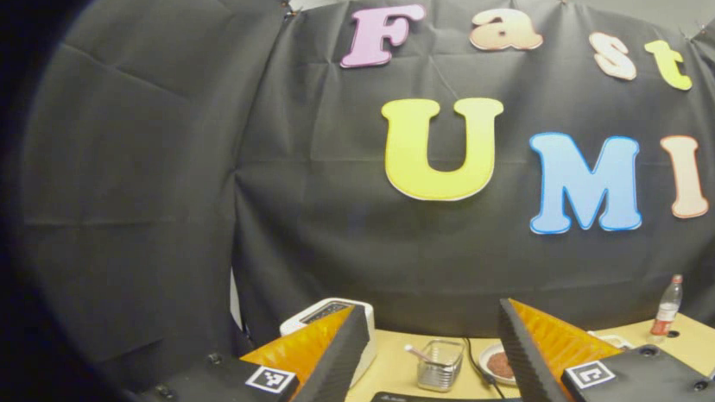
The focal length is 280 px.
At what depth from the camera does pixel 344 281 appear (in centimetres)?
81.7

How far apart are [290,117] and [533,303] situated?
1041mm

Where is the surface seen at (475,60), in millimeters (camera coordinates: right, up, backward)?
(370, 539, -751)

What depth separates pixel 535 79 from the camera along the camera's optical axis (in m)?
0.668

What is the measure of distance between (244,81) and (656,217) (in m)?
1.556

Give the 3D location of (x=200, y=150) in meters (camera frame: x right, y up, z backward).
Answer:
(-0.513, 0.167, -0.770)

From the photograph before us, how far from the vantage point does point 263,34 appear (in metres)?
0.982

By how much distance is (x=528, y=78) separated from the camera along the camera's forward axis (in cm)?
67.7

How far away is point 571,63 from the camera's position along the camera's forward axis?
2.031 feet

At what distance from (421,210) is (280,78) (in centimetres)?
78.6

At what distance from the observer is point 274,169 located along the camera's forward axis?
90.9 cm

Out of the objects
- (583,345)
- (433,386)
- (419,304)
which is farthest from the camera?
(419,304)

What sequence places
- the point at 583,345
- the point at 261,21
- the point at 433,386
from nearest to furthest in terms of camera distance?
the point at 583,345 < the point at 433,386 < the point at 261,21

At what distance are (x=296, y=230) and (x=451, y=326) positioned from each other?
57.8cm

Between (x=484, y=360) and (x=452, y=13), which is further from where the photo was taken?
(x=452, y=13)

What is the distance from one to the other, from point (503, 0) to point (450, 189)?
0.988 meters

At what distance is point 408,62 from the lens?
833 millimetres

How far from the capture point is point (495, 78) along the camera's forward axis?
28.35 inches

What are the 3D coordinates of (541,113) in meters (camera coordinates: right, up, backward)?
(0.545, 0.305, -0.658)

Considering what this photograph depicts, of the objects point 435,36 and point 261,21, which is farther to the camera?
point 261,21

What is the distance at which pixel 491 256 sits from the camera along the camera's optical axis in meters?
0.679

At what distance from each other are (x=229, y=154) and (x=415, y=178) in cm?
64.6

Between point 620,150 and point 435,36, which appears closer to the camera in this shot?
point 620,150
